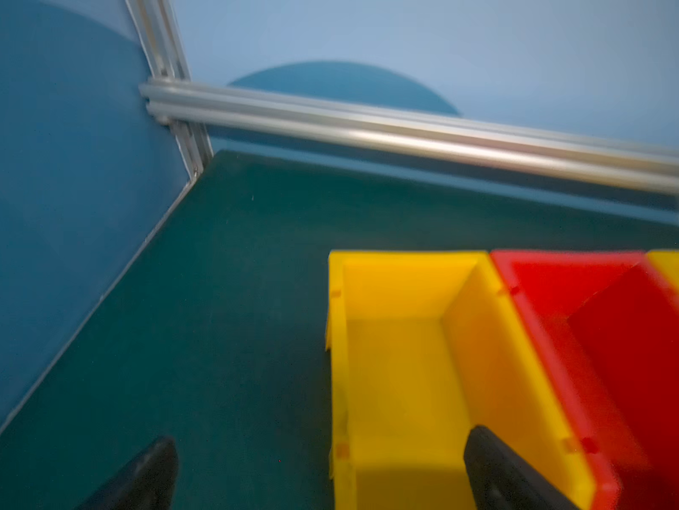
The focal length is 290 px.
Prompt: Distance of the red bin @ (641,354) from camera < 0.4 m?
Response: yes

Prompt: What's farther from the viewpoint: pixel (636,400) or pixel (629,168)? Answer in a sentence.
Response: It's pixel (629,168).

Prompt: Quick check: how far is the red bin @ (641,354) from pixel (405,327)? Tell me briefly.
Response: Just about 0.161 m.

Prompt: Can you estimate how far pixel (629,168) is from pixel (636,400)? Tell me briefly.
Response: Around 0.228 m.

